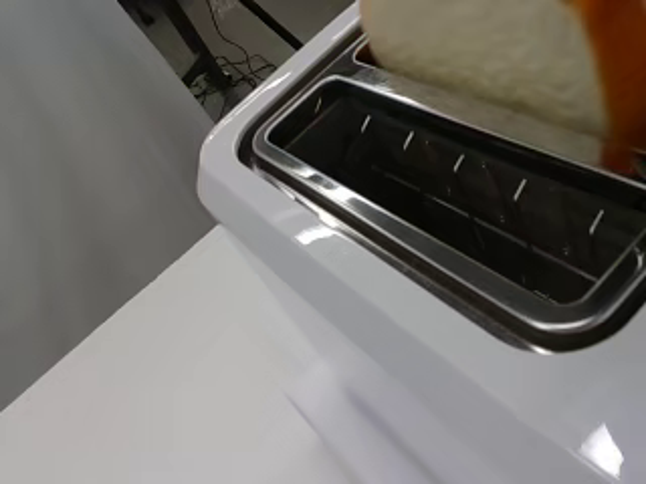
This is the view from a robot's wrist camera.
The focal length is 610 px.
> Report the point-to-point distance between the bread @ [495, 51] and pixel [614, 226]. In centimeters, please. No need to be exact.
7 centimetres
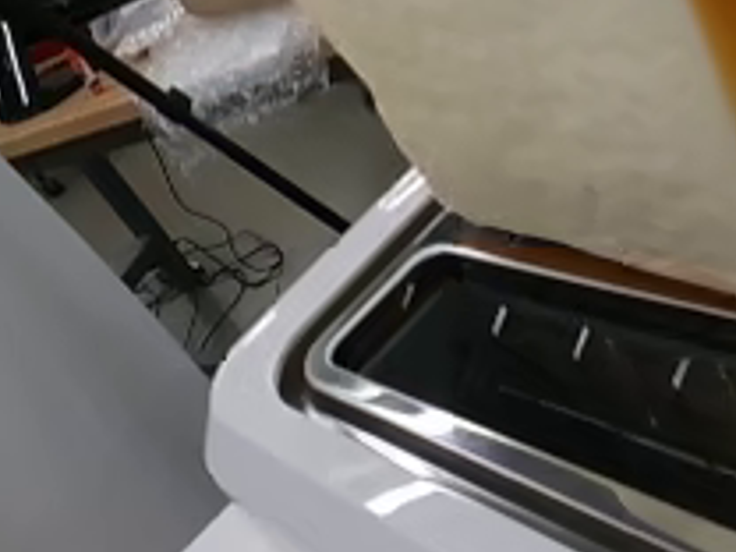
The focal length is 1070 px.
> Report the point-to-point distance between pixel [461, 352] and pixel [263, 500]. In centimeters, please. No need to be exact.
6 centimetres
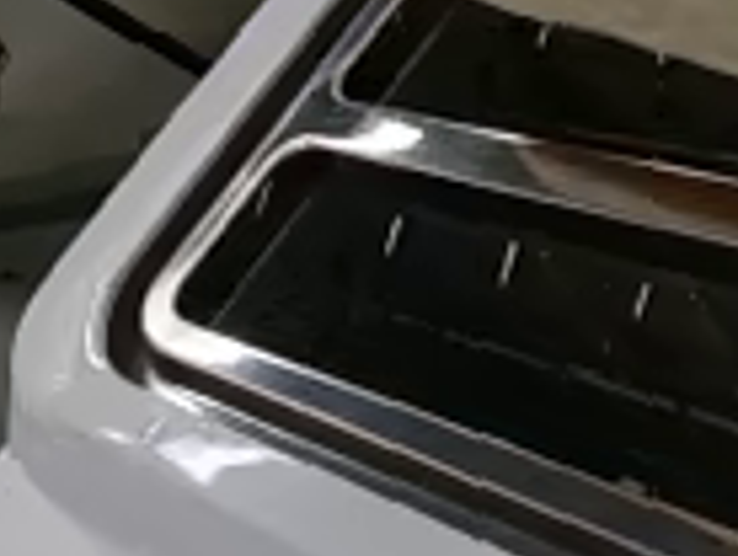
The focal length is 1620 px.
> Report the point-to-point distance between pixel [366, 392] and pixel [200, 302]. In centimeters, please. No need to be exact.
5 centimetres
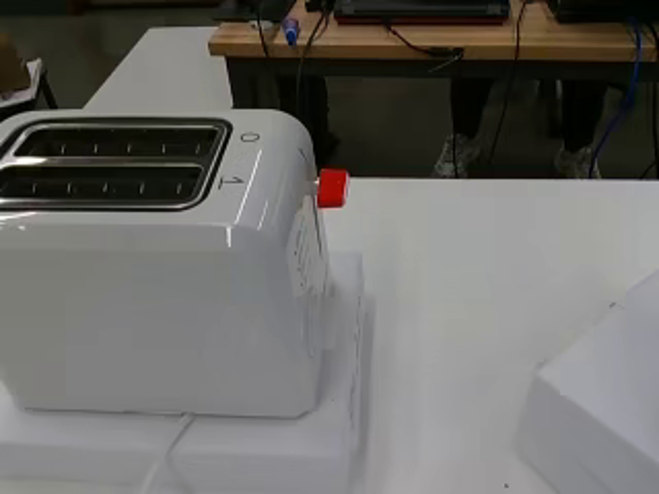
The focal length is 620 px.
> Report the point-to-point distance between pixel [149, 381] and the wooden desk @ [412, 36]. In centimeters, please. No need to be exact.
87 centimetres
